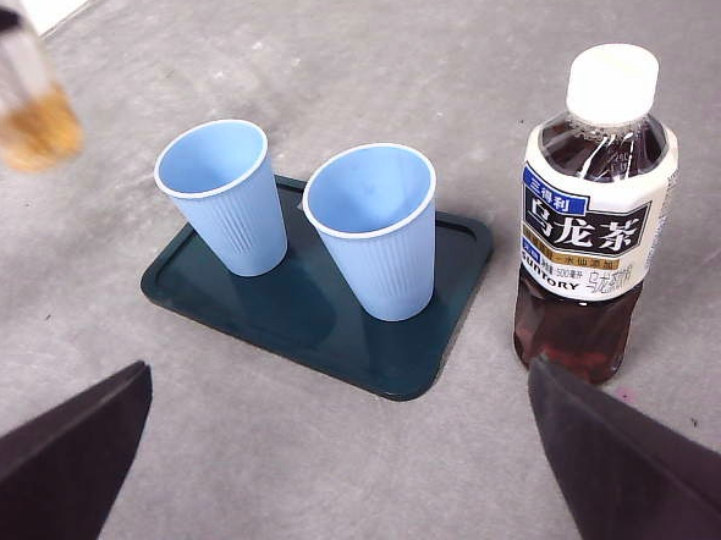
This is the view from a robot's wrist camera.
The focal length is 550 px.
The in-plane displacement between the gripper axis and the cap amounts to 0.101 m right and 0.056 m up.
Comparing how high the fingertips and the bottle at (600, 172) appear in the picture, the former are lower.
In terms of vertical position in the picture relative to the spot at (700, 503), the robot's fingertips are further up.
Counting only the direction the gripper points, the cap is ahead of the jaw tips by 0.110 m.
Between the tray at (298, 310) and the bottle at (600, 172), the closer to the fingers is the bottle.
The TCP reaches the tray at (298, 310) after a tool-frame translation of 0.032 m left, 0.127 m down and 0.269 m forward.
